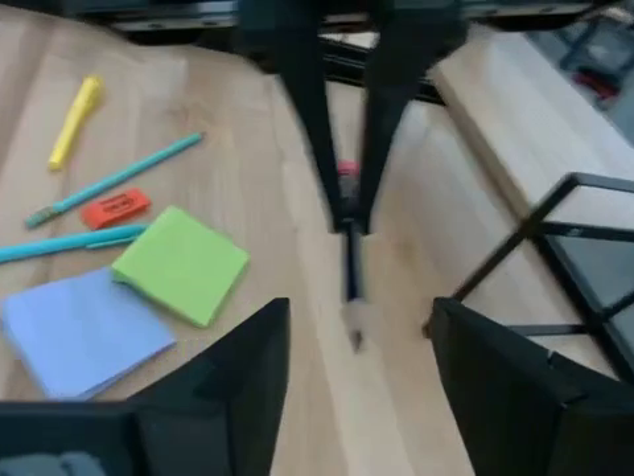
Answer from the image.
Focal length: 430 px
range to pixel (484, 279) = 301 millimeters
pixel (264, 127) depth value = 475 millimeters
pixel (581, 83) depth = 3080 millimeters
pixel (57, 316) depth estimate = 259 millimeters
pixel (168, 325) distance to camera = 293 millimeters
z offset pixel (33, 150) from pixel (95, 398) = 101 millimeters
